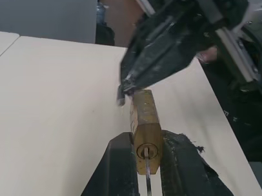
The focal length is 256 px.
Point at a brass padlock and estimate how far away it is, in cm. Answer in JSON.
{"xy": [146, 129], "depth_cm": 9.4}
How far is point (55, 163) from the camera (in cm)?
27.7
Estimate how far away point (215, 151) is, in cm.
32.2
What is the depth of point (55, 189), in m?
0.251
